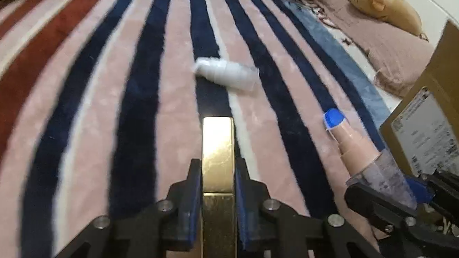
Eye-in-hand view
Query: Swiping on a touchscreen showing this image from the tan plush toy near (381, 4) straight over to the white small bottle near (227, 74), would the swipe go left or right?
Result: left
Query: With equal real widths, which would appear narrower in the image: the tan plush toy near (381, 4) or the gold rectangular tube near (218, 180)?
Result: the tan plush toy
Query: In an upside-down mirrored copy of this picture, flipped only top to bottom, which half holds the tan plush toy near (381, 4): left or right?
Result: right
